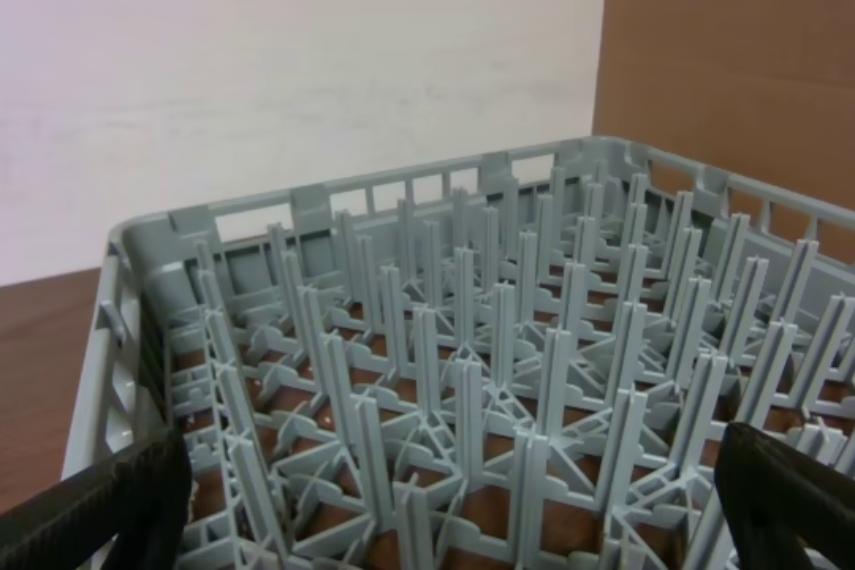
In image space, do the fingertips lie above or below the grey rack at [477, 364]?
below
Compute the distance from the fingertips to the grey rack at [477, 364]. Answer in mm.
150 millimeters
